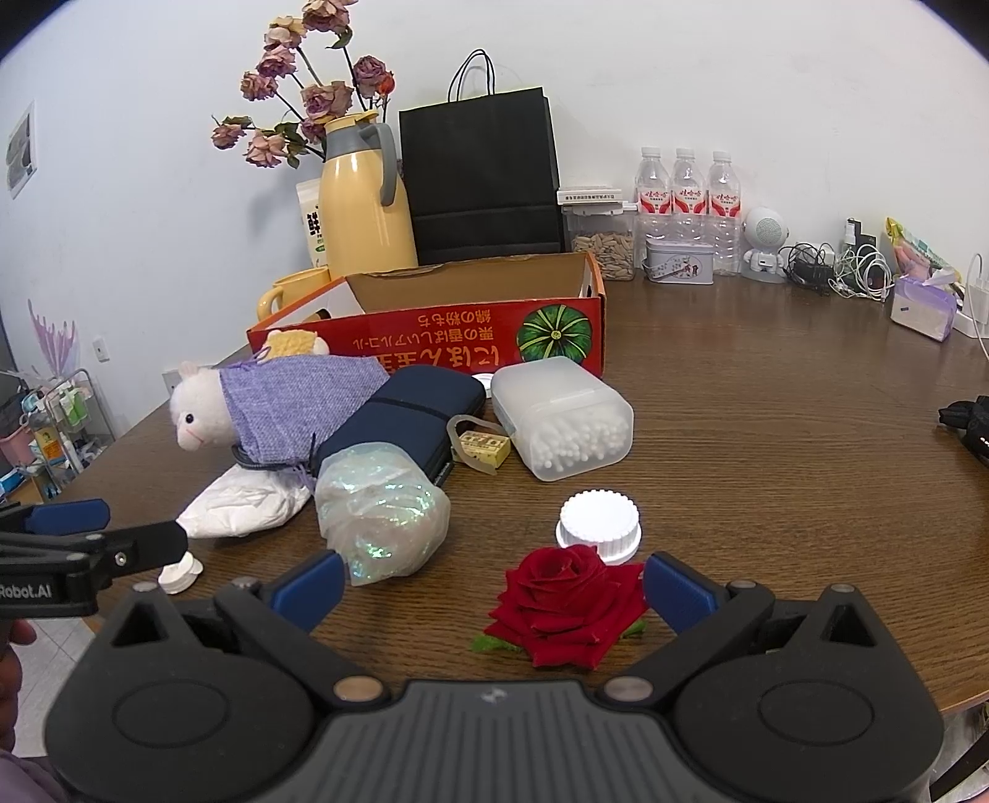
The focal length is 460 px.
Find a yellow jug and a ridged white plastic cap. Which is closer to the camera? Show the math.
Yellow jug: pixel (365, 221), depth ≈ 58.1 cm
Ridged white plastic cap: pixel (602, 519), depth ≈ 20.6 cm
Depths: 20.6 < 58.1
Closer to the camera: ridged white plastic cap
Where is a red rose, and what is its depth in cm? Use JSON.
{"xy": [568, 606], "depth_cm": 14.9}
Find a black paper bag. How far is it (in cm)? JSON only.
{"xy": [482, 176], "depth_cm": 64.4}
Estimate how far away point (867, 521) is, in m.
0.193
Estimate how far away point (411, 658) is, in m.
0.172
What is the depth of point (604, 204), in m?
0.593
